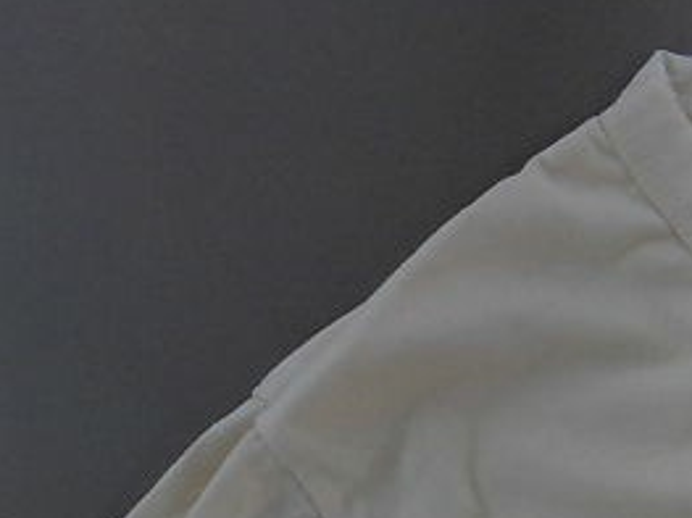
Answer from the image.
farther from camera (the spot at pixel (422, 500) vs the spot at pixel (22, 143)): the spot at pixel (22, 143)
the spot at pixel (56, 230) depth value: 37.2 cm
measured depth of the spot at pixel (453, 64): 34.3 cm
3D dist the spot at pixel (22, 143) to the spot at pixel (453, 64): 13.9 cm
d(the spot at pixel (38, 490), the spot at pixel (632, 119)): 19.7 cm
